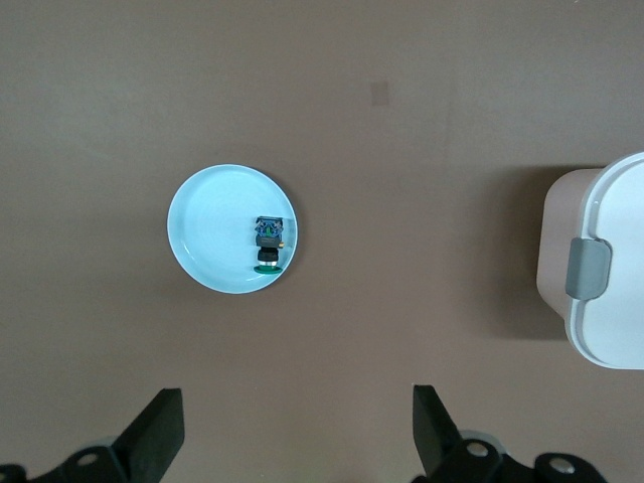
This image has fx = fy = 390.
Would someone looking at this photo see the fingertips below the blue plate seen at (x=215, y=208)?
yes
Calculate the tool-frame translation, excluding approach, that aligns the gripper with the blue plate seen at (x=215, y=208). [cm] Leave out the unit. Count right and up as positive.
[-14.7, 8.0]
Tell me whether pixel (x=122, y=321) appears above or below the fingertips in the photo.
above
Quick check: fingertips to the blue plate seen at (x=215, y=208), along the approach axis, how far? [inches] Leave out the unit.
15.8
